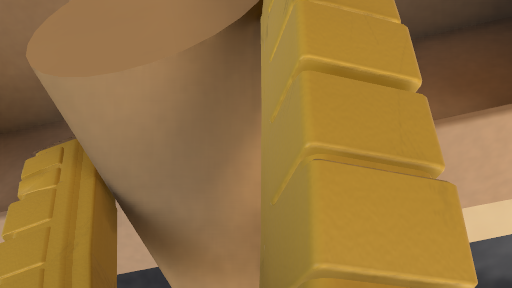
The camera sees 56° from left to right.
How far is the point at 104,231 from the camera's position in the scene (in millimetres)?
119

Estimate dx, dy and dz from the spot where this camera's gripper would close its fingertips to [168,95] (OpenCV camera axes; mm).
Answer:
(-14, -2, -45)

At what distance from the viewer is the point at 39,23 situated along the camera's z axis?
26.2cm

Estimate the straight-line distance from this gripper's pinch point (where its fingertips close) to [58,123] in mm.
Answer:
198

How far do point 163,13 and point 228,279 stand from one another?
7.3 centimetres

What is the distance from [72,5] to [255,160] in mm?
64

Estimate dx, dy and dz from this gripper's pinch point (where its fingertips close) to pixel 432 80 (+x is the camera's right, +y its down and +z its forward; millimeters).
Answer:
(93, -25, 104)

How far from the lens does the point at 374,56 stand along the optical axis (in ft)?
0.206

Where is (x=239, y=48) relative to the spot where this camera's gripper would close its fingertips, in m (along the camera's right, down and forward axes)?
(0.000, -0.012, -0.042)

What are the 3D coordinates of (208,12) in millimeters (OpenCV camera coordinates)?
(-10, -28, 103)

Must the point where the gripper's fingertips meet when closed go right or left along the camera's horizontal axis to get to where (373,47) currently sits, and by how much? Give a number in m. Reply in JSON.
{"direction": "right", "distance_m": 0.019}

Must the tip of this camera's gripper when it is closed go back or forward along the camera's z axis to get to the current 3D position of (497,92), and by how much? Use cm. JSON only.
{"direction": "forward", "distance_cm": 8.6}

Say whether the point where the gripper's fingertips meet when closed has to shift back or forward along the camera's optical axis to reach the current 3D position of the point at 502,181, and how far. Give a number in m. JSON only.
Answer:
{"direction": "forward", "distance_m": 0.061}

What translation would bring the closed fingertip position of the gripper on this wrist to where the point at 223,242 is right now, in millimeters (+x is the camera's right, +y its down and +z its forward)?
(-5, 33, -15)

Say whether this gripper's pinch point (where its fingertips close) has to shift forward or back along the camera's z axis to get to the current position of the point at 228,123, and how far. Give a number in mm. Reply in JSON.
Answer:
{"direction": "back", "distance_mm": 36}

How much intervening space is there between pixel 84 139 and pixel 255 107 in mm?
40

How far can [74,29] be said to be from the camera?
11.5cm

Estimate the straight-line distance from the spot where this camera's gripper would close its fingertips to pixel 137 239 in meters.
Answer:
0.100

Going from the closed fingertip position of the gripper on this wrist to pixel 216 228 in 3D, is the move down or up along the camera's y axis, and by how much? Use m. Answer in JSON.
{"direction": "down", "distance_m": 0.028}

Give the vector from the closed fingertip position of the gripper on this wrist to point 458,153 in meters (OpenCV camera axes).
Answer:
(0.083, 0.011, 0.050)
